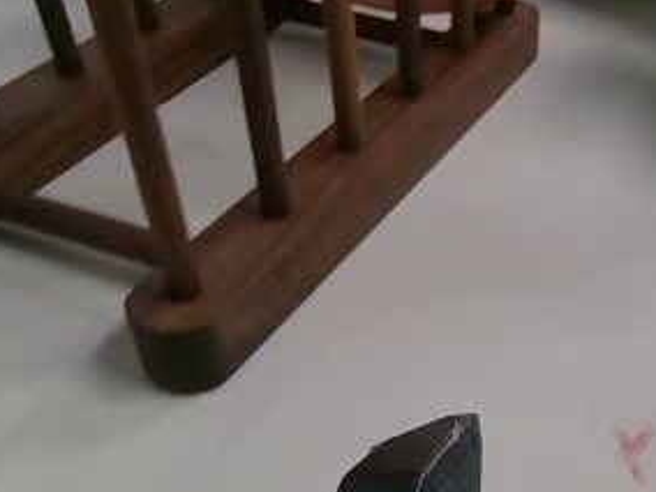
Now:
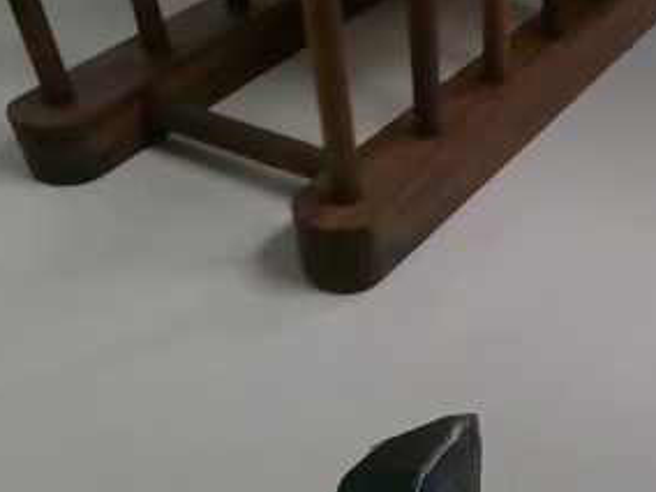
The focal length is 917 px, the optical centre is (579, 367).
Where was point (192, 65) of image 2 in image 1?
[19, 144]
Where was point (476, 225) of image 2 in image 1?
[333, 308]
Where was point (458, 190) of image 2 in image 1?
[311, 272]
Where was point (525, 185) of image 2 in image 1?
[385, 261]
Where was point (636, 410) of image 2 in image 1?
out of view
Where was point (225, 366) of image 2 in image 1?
[55, 488]
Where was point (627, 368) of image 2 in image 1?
[489, 461]
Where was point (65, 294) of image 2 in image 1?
out of view
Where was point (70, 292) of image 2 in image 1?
out of view
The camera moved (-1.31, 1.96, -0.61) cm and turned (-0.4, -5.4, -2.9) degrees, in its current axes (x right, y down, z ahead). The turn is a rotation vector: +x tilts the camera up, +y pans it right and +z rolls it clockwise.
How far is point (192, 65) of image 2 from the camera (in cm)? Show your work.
In image 1: (19, 144)
Lens distortion: too large to triangulate
Depth by eye ≈ 27.8 cm
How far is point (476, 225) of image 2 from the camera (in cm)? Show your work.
In image 1: (333, 308)
Lens distortion: small
Corrected for the turn = (333, 308) rotated by (0.4, 5.4, 2.9) degrees = (427, 293)
Parallax in y = 293 - 225 = 68 px
Pixels from centre = 293 - 367 = -74 px
Depth = (focal length × move down - pixels from centre × move ahead) / parallax = (917 × 1.96 - (-74) × (-0.61)) / 68 = (1797.32 - 45.14) / 68 = 1752.18 / 68 = 25.8 cm
